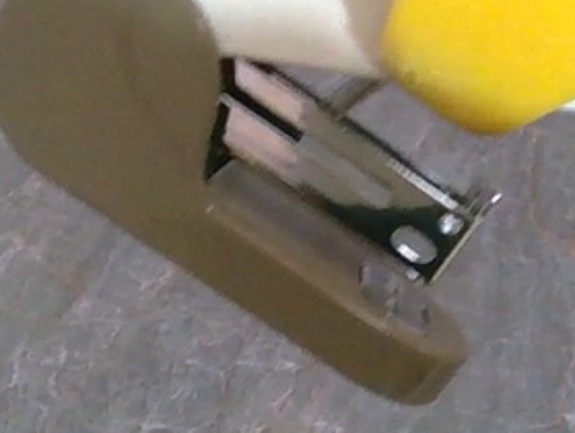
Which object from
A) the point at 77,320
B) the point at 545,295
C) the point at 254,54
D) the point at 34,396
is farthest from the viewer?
the point at 545,295

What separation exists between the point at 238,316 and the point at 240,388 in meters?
0.028

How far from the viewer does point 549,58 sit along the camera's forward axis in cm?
7.5

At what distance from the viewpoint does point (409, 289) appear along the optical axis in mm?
93

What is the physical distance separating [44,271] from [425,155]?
6.33 inches

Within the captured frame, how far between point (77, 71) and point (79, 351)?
0.603ft

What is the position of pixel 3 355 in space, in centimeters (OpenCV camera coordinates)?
(-8.9, 4.3, 25.1)

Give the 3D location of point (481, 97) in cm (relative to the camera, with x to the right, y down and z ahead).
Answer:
(1.9, -1.2, 7.9)

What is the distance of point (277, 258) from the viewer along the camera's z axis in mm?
87

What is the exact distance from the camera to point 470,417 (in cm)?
25.2

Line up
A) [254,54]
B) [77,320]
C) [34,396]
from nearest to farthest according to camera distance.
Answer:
[254,54], [34,396], [77,320]

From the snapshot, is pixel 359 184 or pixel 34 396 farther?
pixel 34 396

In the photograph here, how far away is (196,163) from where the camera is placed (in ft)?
0.285

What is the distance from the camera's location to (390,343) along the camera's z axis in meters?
0.088

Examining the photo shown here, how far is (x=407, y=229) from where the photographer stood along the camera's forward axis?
0.311 feet

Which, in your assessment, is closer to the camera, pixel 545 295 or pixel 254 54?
pixel 254 54

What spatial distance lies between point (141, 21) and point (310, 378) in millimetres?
189

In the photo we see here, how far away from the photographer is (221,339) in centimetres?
26.4

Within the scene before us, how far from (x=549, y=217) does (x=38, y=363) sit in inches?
7.85

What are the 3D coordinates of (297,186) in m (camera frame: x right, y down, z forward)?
(0.001, -0.003, 0.094)

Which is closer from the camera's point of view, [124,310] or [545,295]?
[124,310]

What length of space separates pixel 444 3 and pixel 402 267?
33mm

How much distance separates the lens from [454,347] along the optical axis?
0.090m
